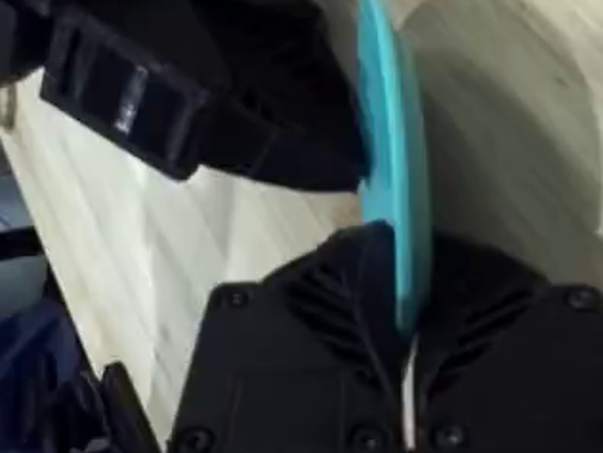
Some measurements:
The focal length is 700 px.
<question>Nearer to camera: the spot at (170,406), or the spot at (500,291)?</question>
<answer>spot at (500,291)</answer>
<question>Which sits further from the lens, the spot at (323,39) or the spot at (81,323)?</question>
<answer>spot at (81,323)</answer>
<question>Distance of the spot at (432,86) from the lens? In centimetres, please.</question>
<answer>22.7</answer>
<question>need distance the spot at (500,291) to the spot at (432,86)
In centimetres, please.</question>
<answer>9.8</answer>
